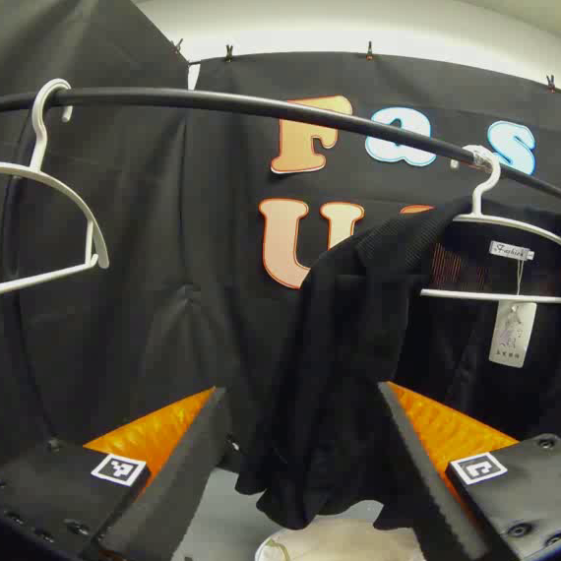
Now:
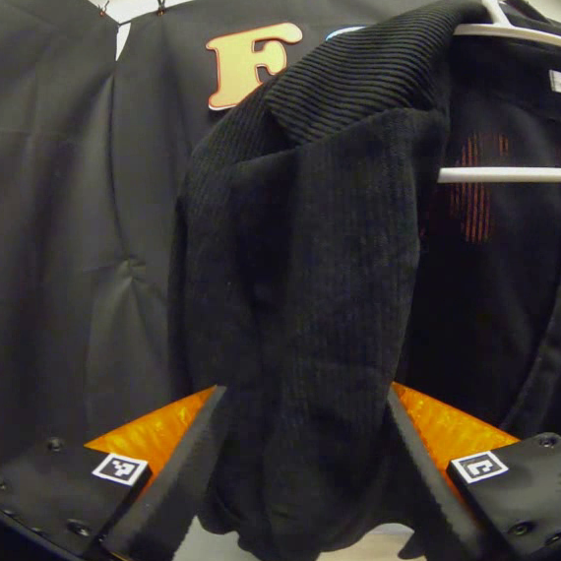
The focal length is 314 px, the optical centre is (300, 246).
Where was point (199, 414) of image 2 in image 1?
on the gripper
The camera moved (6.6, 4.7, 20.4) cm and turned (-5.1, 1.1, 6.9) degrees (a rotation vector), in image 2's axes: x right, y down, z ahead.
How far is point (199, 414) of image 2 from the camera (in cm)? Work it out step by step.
Same point in image 1: it moves with the camera, so can't triangulate
Depth ≈ 10.4 cm
